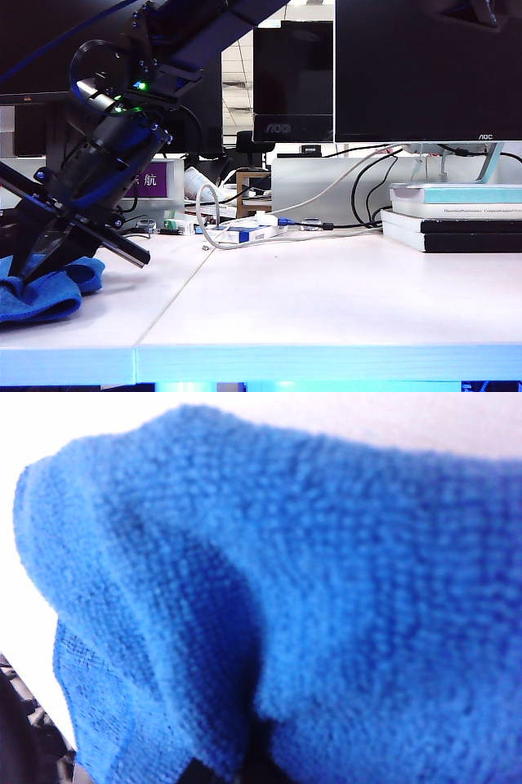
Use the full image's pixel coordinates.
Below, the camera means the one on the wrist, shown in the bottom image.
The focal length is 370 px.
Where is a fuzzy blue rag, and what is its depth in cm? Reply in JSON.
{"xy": [326, 596], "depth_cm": 6.7}
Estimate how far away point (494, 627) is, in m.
0.058
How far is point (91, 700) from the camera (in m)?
0.136
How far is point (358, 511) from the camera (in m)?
0.061
